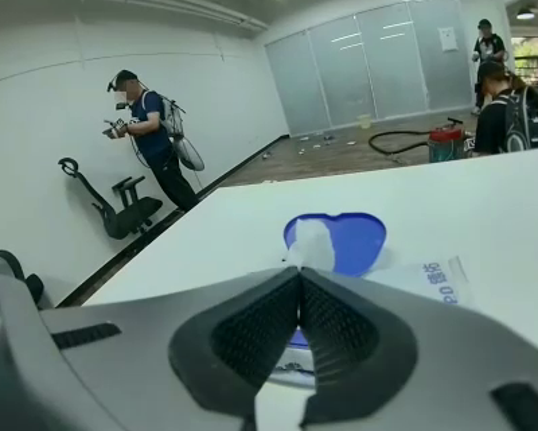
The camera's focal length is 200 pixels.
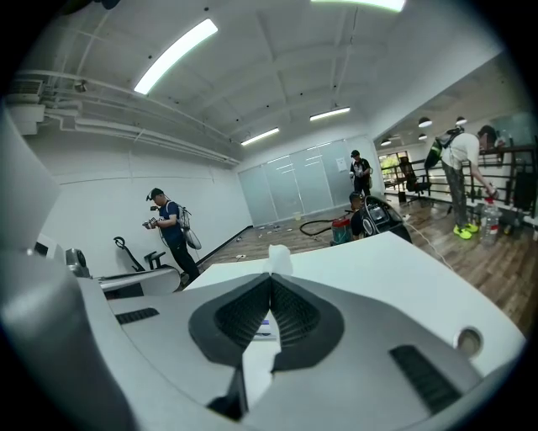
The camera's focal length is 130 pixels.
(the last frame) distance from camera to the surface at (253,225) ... 512 centimeters.
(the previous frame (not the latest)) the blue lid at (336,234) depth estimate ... 21 centimeters.
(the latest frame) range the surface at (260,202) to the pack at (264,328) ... 473 centimeters.
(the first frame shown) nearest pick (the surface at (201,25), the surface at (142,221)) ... The surface at (142,221).
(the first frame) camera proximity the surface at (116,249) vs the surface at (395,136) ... The surface at (116,249).
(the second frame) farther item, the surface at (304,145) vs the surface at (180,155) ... The surface at (304,145).
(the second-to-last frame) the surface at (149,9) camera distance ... 181 centimeters.
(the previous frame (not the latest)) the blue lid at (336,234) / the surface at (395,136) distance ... 306 centimeters.
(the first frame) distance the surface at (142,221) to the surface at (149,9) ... 289 centimeters.
